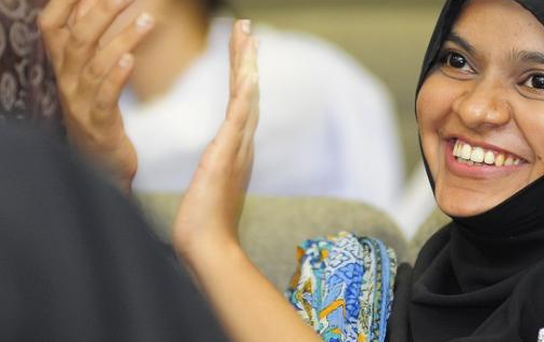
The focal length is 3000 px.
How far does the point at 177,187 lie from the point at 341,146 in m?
0.50

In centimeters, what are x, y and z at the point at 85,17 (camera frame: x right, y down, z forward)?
(-24, -20, 389)

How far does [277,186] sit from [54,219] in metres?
4.25

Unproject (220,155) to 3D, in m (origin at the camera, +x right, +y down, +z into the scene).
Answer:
(-0.06, -0.02, 3.52)

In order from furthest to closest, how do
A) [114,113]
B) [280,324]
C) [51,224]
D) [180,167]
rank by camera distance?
[180,167], [114,113], [280,324], [51,224]

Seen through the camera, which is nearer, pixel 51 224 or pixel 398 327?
pixel 51 224

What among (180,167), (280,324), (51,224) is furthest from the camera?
(180,167)

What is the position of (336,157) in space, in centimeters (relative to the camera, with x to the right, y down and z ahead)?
(13, -3, 624)

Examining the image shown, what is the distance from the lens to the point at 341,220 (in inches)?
161

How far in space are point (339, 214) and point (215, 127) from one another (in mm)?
2023

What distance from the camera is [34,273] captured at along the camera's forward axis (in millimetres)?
1744

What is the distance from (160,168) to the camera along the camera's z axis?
5.84 m

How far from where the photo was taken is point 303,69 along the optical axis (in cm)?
620

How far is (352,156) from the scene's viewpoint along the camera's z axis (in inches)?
244

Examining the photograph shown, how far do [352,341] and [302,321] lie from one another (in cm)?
28

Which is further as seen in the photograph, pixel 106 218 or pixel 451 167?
pixel 451 167

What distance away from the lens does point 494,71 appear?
11.2 feet

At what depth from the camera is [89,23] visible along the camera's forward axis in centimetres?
388

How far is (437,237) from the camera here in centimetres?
375

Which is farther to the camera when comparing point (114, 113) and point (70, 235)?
point (114, 113)

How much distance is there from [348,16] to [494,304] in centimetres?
391

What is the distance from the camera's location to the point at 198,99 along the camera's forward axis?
20.3ft

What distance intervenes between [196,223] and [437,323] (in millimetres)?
304
